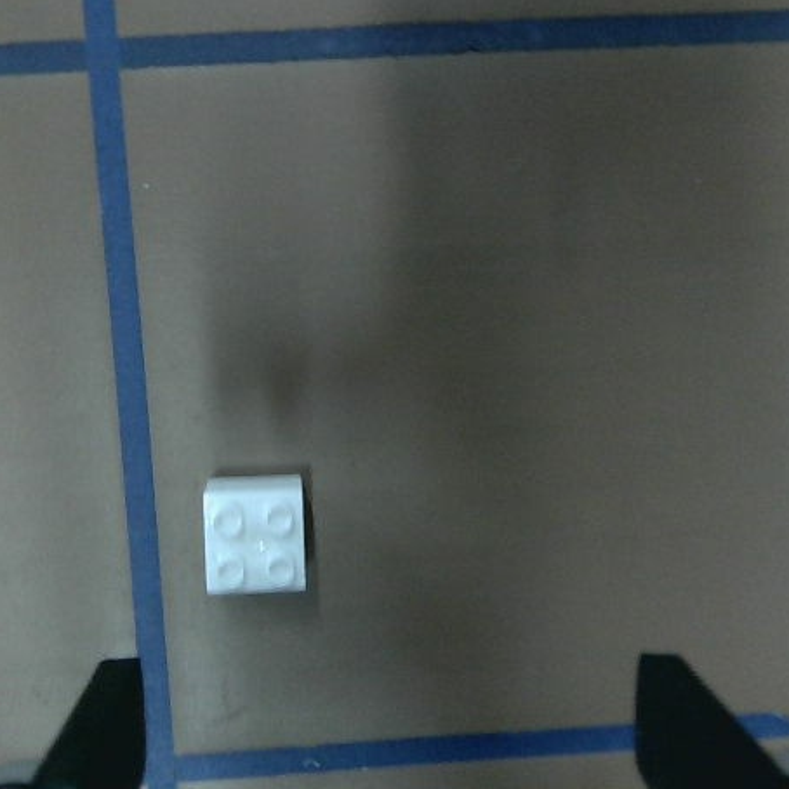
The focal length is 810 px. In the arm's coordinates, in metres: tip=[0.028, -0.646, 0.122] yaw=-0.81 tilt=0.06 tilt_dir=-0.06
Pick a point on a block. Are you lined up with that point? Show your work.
Block: at (254, 553)
Where the gripper would land: (356, 516)
Error right in the picture: about -0.034 m
Error up in the picture: about -0.007 m
Picture right, in the arm's axes = (cos(yaw), sin(yaw)) = (cos(-0.81), sin(-0.81)) = (0.689, -0.724)
Picture up, in the arm's axes = (-sin(yaw), cos(yaw)) = (0.724, 0.689)
Move = error right * picture right + error up * picture up = -0.034 * (0.689, -0.724) + (-0.007) * (0.724, 0.689) = (-0.028, 0.020) m
Target = tip + move = (0.028, -0.646) + (-0.028, 0.020) = (0.000, -0.626) m
Length of the move = sqrt((-0.028)^2 + 0.020^2) = 0.034 m
Lined up (within 0.02 m)? 0.034 >= 0.02, so no
